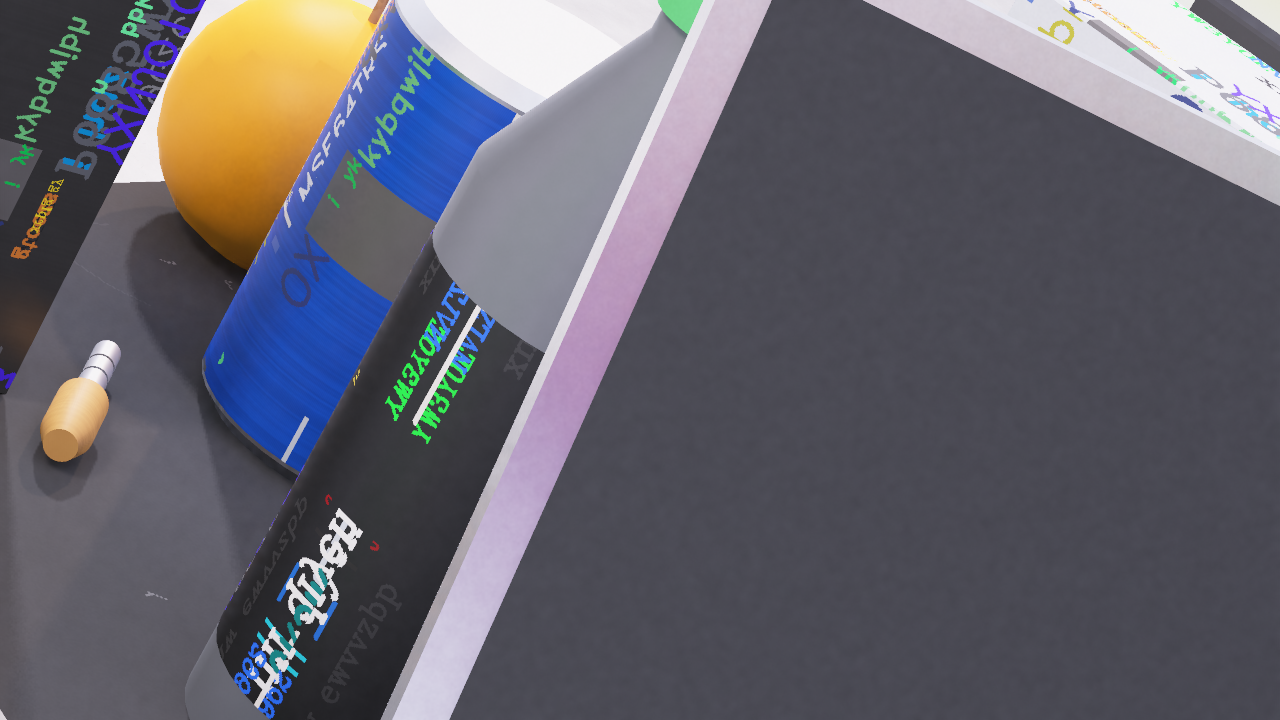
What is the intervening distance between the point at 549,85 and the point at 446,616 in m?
0.216

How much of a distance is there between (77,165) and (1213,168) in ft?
0.842

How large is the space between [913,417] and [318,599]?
13.3cm

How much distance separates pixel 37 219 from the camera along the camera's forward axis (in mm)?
780

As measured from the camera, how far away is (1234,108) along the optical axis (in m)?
0.732

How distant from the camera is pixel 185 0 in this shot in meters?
0.764

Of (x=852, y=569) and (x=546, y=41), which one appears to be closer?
(x=852, y=569)

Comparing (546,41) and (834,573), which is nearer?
(834,573)

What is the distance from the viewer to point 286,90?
887 mm

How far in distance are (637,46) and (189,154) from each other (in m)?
0.245

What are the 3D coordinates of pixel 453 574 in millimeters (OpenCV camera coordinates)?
(-32, 36, 620)

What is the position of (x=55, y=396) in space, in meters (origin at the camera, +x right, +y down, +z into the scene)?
(-0.127, 0.008, 0.798)

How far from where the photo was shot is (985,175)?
0.634 m

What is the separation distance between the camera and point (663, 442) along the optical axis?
624 millimetres

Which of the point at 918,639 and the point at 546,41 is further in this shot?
the point at 546,41

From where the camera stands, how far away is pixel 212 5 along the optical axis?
12.021 feet

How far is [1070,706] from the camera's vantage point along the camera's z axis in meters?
0.645

